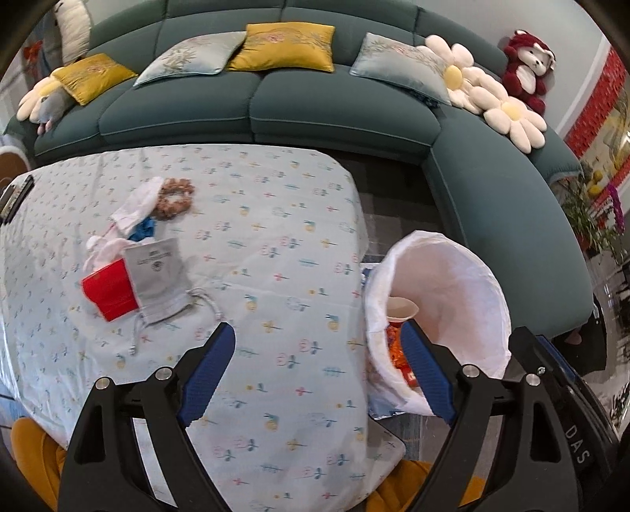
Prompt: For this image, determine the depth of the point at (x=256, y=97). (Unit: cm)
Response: 68.3 cm

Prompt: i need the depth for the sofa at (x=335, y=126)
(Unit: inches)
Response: 29.4 in

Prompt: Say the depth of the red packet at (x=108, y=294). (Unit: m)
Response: 0.215 m

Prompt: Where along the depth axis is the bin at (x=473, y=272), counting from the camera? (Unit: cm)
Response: 33.9 cm

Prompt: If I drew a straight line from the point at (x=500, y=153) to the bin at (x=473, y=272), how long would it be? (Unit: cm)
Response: 75.0 cm

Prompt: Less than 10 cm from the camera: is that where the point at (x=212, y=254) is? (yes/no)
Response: no

